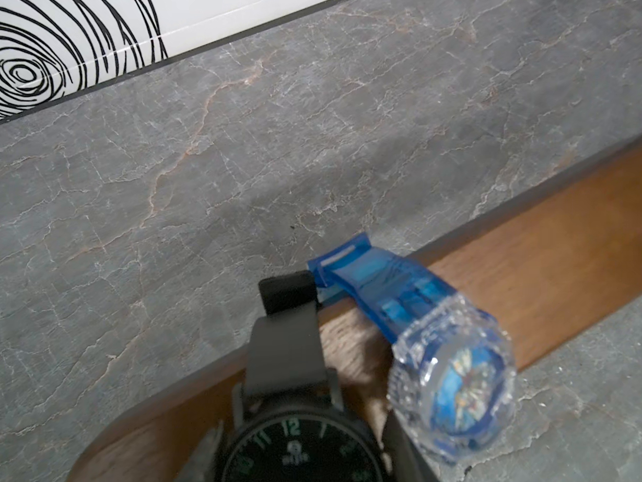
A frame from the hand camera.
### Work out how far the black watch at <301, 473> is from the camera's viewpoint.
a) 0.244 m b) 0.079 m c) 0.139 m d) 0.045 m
b

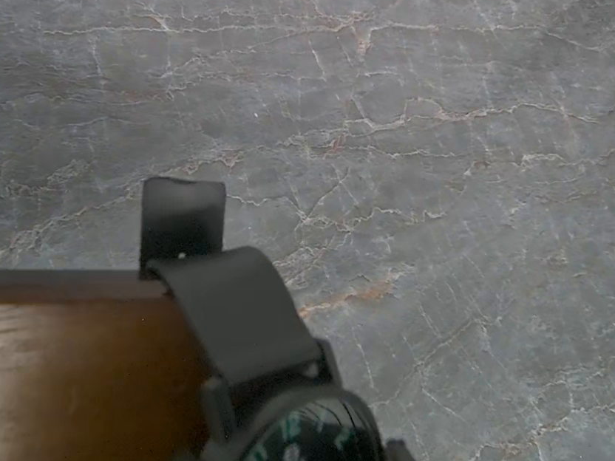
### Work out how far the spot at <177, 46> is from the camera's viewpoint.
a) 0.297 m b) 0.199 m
a

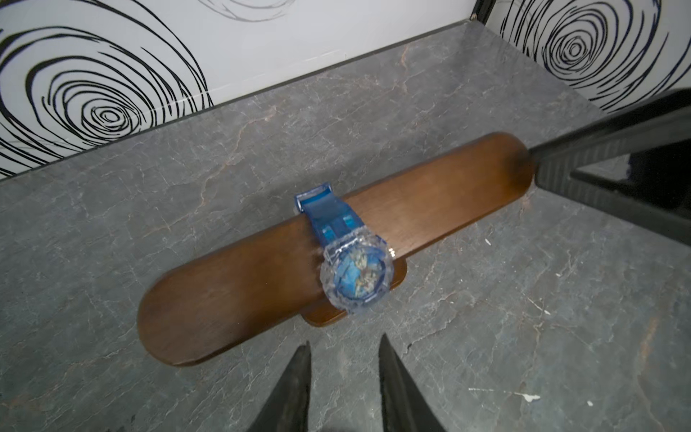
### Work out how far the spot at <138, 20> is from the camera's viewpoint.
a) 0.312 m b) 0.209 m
a

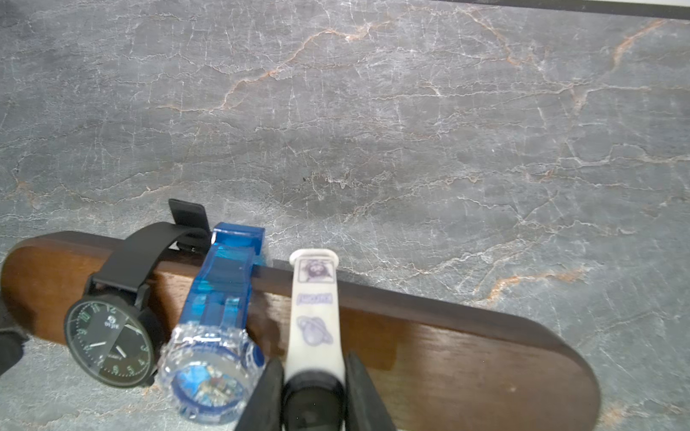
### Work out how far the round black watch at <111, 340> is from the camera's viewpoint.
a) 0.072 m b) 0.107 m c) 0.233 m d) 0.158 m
b

